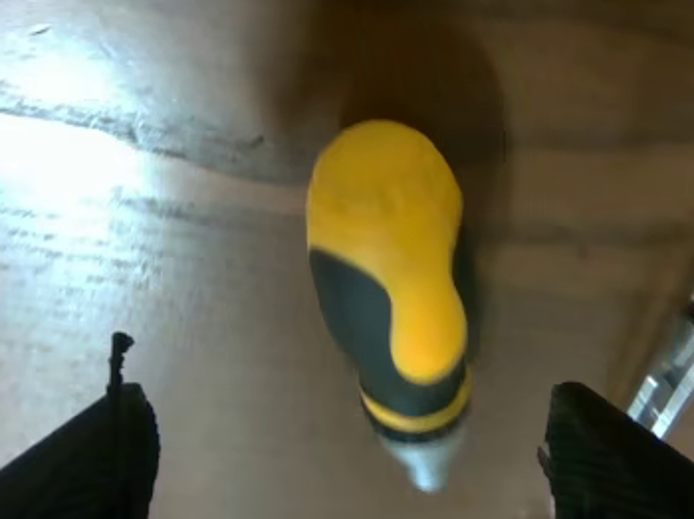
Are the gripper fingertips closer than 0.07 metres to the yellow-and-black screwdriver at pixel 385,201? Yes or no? yes
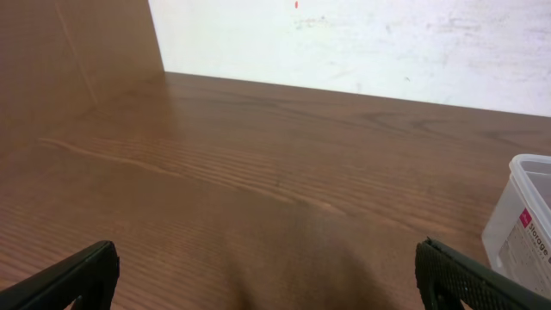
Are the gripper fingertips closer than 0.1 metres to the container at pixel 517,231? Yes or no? no
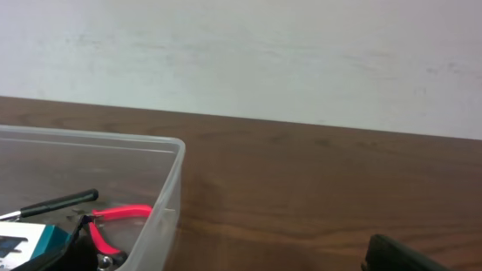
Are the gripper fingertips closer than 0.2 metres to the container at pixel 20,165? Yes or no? no
